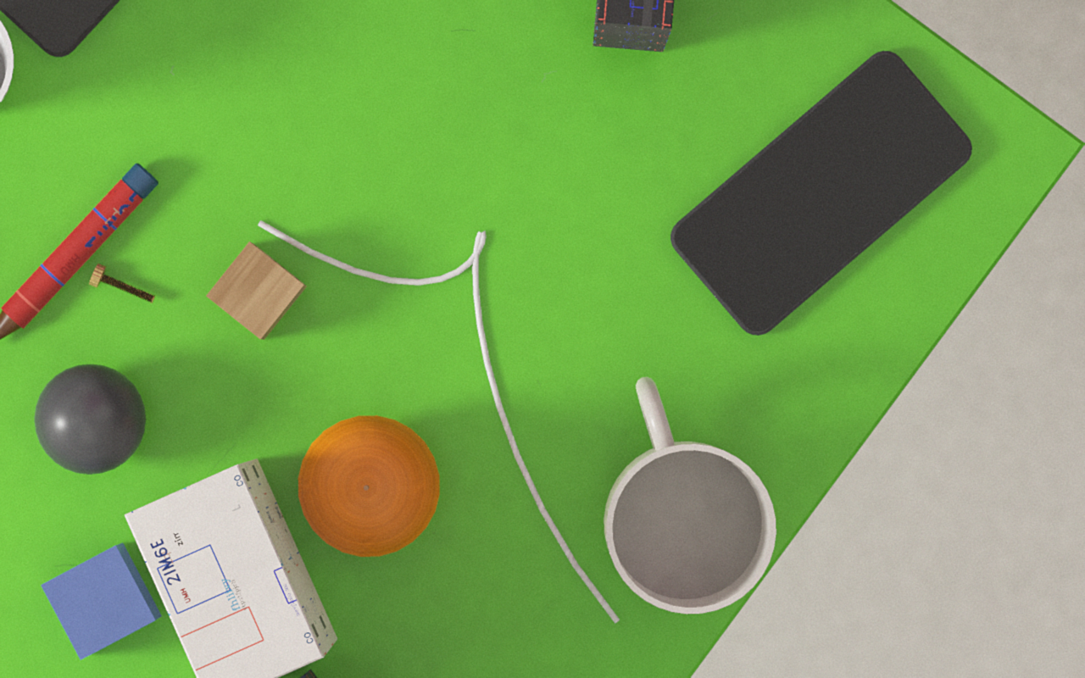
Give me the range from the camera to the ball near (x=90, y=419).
Roughly 2.54 metres.
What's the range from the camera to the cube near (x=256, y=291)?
2.56 metres from the camera.
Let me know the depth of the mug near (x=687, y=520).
It's roughly 2.59 metres from the lens.
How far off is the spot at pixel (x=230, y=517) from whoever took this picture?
Approximately 2.43 metres.
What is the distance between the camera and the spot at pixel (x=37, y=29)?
I'd say 2.59 metres.
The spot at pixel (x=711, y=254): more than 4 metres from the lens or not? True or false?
False.
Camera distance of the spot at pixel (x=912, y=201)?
Its depth is about 2.59 metres.
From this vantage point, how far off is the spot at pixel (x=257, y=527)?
It's roughly 2.43 metres from the lens.
